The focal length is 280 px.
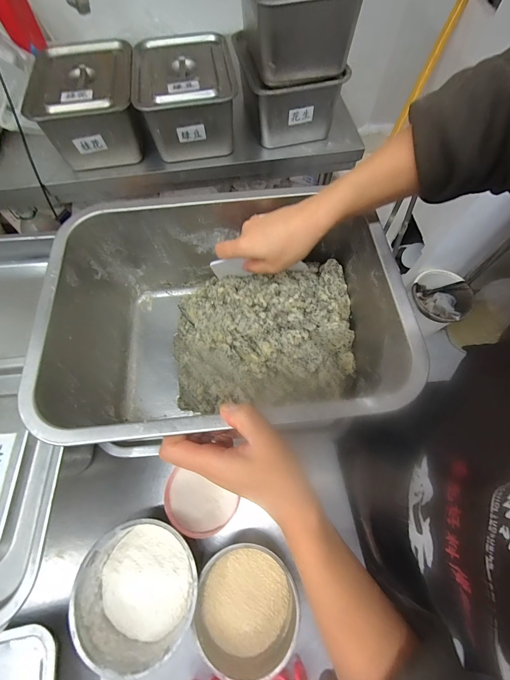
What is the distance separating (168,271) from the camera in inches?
16.57

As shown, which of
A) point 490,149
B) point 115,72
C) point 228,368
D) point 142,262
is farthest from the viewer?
point 115,72

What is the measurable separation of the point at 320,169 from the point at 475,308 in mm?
939

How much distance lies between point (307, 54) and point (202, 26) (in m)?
0.877

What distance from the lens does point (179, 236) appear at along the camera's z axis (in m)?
0.366

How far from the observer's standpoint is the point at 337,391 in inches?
13.04

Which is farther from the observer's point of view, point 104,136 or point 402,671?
point 104,136

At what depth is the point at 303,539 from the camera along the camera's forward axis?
21.0cm

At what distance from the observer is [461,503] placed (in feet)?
0.628

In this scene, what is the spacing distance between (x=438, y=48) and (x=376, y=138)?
0.997 feet

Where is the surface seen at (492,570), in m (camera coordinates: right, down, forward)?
(0.128, 0.124, 0.153)

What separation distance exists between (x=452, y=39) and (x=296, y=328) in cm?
138.8

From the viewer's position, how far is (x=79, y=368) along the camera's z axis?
1.017ft

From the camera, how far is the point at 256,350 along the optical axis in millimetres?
355

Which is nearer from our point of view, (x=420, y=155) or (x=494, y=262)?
(x=420, y=155)

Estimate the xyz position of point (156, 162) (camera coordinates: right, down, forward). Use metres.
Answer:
(-0.282, -0.507, 0.815)

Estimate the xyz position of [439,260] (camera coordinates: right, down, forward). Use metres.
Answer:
(0.804, -0.345, 1.238)

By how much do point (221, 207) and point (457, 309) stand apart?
1.352 meters

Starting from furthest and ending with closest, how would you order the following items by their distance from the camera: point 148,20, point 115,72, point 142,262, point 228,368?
point 148,20 → point 115,72 → point 142,262 → point 228,368

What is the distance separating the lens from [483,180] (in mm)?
258

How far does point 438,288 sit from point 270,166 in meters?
0.958

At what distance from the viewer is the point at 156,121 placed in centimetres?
70.8

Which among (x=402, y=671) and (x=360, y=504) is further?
(x=360, y=504)
